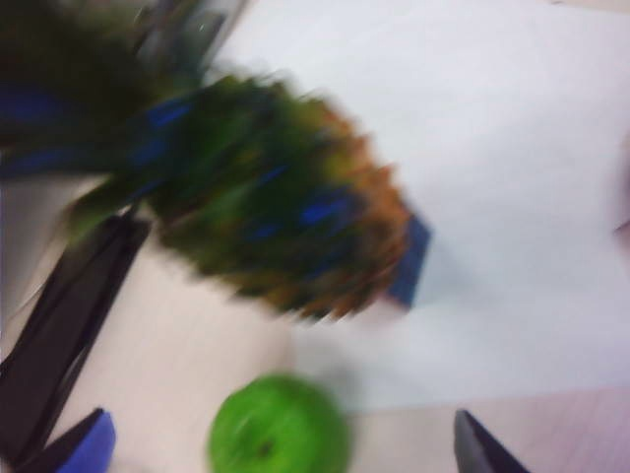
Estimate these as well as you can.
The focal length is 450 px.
Seen from the camera, the apple at <280, 428> lies at a depth of 23.4 centimetres.
The estimated distance from the apple at <280, 428> to the point at <483, 270> is 15.1 centimetres.
The distance from the point at <153, 215> to the point at <580, 274> is 22.6 centimetres.
The point at <436, 40> lies at a distance from the point at <340, 161> of about 23.5 centimetres.
The point at <340, 161> is at a depth of 16.3 centimetres.
Between the point at <153, 215> and the point at <580, 274>, the lens is nearest to the point at <153, 215>.
The depth of the point at <483, 270> is 27.5 centimetres.
The camera sees the point at <100, 184> at a depth of 13.0 centimetres.
